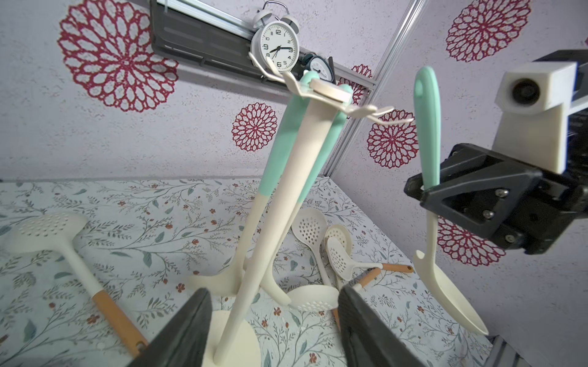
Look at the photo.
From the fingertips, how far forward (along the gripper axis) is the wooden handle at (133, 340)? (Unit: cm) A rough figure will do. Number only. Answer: 11
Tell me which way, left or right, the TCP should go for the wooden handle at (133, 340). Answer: left
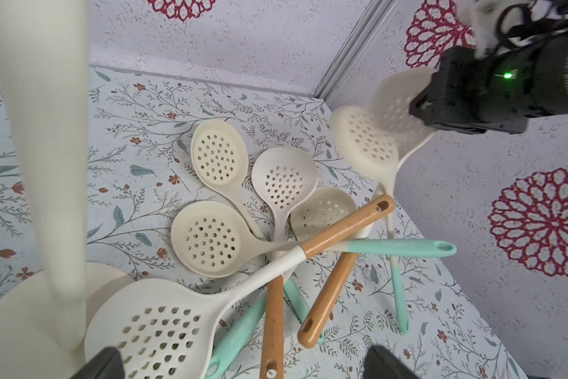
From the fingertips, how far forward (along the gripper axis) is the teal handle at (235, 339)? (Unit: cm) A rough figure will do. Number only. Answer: 13
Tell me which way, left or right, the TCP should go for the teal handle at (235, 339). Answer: left
